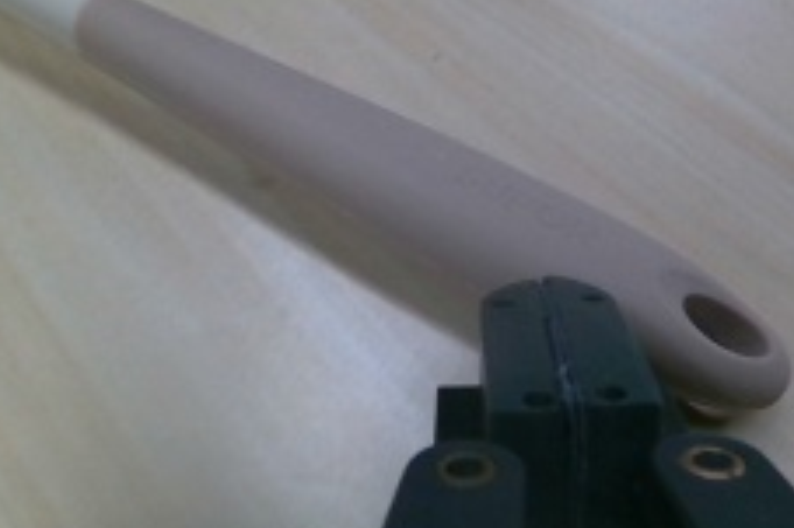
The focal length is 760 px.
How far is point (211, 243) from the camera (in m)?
0.125
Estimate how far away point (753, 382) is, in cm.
9.0
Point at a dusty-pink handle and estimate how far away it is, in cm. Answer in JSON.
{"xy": [449, 204], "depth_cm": 9.7}
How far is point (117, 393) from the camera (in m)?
0.111
